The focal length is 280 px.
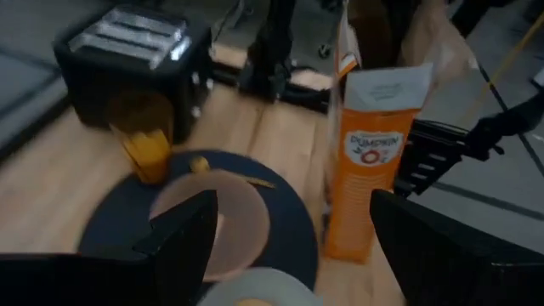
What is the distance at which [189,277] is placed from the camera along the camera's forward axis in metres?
0.08

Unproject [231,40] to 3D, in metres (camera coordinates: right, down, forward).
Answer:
(-0.403, -1.094, 2.605)

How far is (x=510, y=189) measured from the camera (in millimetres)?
2069

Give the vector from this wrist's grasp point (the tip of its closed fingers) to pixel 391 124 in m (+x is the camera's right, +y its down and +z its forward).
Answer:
(0.111, -0.051, 0.174)

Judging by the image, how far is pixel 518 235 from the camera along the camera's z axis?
1.78 m

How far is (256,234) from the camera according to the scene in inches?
16.98

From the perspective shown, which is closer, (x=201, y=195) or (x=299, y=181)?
(x=201, y=195)

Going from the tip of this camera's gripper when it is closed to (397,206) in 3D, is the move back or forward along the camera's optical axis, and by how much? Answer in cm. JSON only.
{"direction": "back", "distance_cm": 2.1}

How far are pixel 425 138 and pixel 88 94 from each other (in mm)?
784

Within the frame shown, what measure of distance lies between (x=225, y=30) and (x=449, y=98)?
2291 millimetres

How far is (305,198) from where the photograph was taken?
21.77 inches

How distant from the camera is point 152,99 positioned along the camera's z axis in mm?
433

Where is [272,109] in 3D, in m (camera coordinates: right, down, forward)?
(-0.004, -0.120, 0.712)

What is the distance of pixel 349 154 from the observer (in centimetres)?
32.1

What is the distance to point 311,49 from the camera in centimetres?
272.8

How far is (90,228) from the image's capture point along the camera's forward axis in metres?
0.43

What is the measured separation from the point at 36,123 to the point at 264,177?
45.4 cm

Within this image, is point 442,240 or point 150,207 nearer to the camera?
point 442,240

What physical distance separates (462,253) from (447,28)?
10.75 inches

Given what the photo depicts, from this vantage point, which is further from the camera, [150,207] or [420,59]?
[150,207]

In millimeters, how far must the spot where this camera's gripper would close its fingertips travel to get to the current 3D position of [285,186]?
452

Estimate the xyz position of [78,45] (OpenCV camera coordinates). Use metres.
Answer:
(-0.332, -0.187, 0.462)

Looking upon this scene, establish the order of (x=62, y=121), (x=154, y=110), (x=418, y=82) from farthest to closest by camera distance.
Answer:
(x=62, y=121) → (x=154, y=110) → (x=418, y=82)

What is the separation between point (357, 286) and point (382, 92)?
0.34 metres

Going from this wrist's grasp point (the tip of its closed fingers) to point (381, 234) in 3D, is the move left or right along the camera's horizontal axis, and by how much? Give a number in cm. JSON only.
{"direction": "right", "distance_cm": 2.8}

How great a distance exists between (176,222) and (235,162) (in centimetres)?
50.2

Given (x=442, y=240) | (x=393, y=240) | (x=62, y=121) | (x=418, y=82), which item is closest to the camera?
(x=442, y=240)
